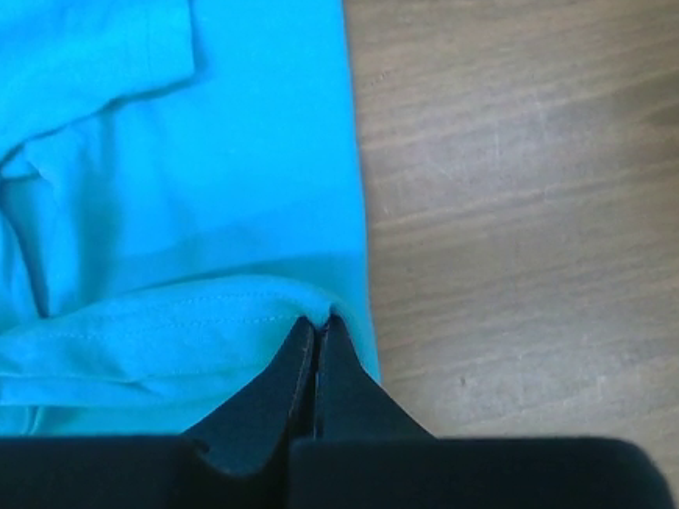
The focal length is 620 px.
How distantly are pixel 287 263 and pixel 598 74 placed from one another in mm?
116

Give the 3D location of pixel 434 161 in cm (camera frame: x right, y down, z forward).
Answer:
(3.1, -3.0, 19.7)

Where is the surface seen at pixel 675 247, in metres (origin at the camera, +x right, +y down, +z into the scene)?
(0.110, -0.002, 0.199)

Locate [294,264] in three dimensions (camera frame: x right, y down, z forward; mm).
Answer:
(-14, 3, 191)

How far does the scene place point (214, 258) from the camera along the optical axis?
0.192 metres

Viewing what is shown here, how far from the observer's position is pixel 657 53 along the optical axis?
19.3 cm

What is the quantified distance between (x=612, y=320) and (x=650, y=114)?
0.068m

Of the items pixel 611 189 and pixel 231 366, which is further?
pixel 611 189

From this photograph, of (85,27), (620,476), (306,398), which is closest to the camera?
(620,476)

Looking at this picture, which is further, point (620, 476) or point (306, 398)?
point (306, 398)

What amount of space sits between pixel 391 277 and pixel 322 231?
0.028m

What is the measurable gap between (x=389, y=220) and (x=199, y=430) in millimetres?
126

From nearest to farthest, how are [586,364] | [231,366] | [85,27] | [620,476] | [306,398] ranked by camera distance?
[620,476], [306,398], [231,366], [85,27], [586,364]

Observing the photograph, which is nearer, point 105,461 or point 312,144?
point 105,461

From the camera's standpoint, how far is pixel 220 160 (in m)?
0.191

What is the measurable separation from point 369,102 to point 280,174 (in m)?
0.037

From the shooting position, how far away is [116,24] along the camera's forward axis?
0.181 m

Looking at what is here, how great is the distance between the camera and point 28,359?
16.4 centimetres

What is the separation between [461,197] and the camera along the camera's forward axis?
198 mm

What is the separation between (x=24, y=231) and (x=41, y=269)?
0.013m

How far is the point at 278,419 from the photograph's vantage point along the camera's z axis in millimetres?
86

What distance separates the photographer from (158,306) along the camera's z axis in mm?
165

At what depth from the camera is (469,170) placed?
0.197 m
